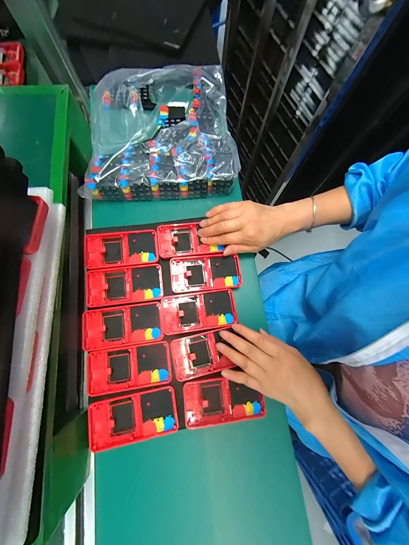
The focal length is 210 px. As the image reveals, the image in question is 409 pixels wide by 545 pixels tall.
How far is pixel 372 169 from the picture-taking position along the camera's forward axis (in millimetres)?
365

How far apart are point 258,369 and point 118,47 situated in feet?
2.451

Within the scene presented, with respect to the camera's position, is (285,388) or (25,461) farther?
(285,388)

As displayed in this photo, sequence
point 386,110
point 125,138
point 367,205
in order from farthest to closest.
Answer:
point 386,110 → point 125,138 → point 367,205

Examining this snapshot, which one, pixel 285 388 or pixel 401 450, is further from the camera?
pixel 285 388

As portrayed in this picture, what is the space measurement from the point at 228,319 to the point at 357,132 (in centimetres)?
64.7

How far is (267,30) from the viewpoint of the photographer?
0.493m

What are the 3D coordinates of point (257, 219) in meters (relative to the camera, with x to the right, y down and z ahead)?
(0.086, -0.086, 0.338)

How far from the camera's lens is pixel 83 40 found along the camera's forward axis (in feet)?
1.567

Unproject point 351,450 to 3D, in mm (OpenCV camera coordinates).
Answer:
(192, 234, 270)

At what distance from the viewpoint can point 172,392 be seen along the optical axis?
310 millimetres

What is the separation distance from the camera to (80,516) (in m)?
0.288

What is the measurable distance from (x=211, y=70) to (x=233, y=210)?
1.129ft

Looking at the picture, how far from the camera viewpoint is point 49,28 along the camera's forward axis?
32.5cm

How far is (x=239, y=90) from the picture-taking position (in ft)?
2.319

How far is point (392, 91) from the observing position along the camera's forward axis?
1.520 ft

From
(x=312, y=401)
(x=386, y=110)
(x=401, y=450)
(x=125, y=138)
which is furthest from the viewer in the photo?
(x=386, y=110)

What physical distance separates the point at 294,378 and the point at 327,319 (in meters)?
0.092

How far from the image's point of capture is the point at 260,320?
1.344ft

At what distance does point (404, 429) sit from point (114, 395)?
1.124 feet

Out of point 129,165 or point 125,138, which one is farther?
point 125,138

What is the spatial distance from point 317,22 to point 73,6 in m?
0.562

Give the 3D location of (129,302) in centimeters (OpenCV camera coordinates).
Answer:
(-12.3, 4.9, 33.8)
